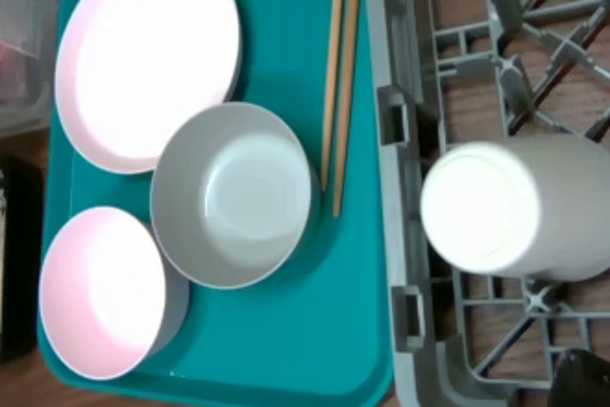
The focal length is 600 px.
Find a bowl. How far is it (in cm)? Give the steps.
Position in the image: (235, 198)
Edges: (168, 259), (292, 135)
Span in pixels = sqrt((292 - 168)**2 + (259 - 135)**2) = 175 px
Physical span ~ 11.8 cm
Depth = focal length * physical span / span in pixels = 600 * 11.8 / 175 = 40.5 cm
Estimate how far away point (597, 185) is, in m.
0.262
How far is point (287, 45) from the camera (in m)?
0.434
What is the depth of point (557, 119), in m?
0.340
